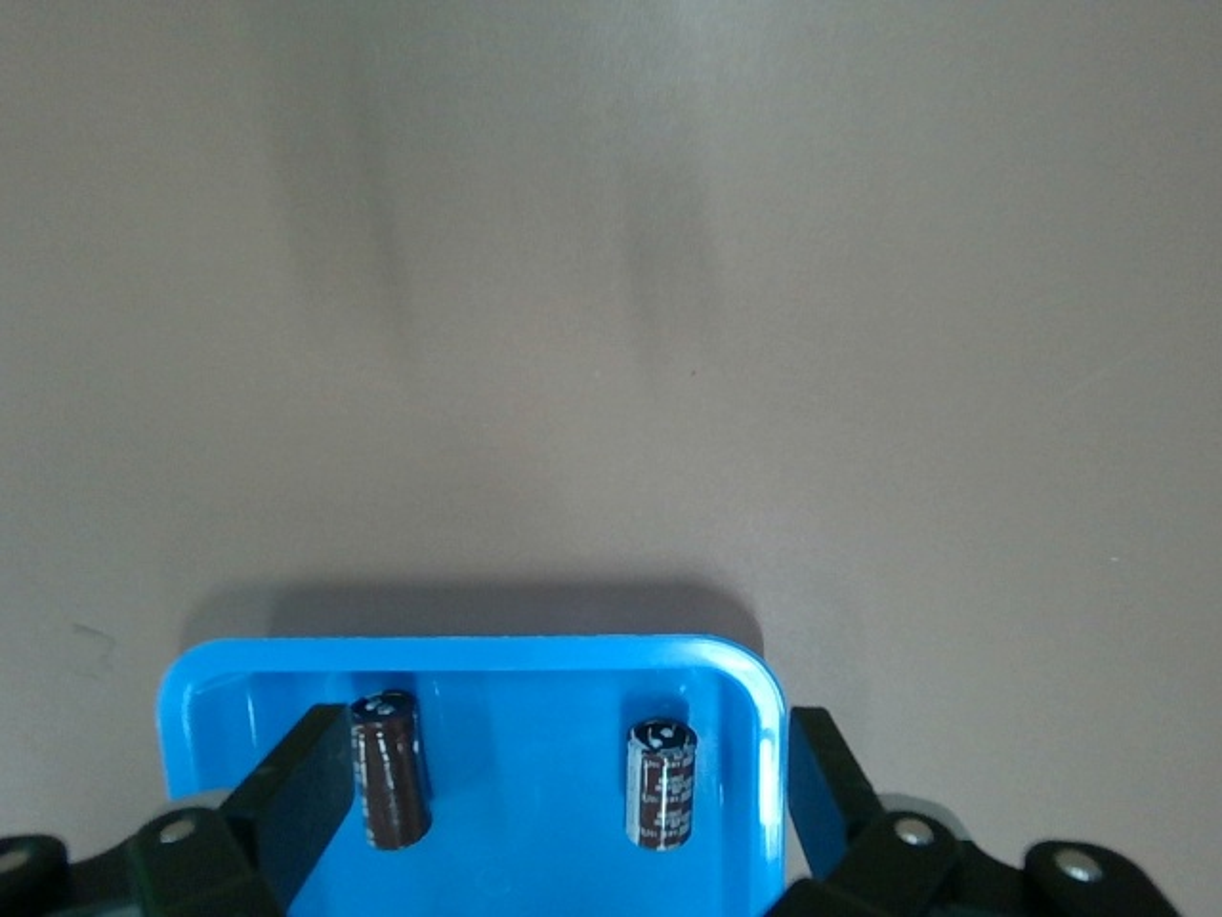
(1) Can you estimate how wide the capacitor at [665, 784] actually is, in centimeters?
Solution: About 3 cm.
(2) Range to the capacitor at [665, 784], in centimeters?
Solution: About 30 cm.
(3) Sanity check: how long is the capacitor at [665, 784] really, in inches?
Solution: About 2 in.
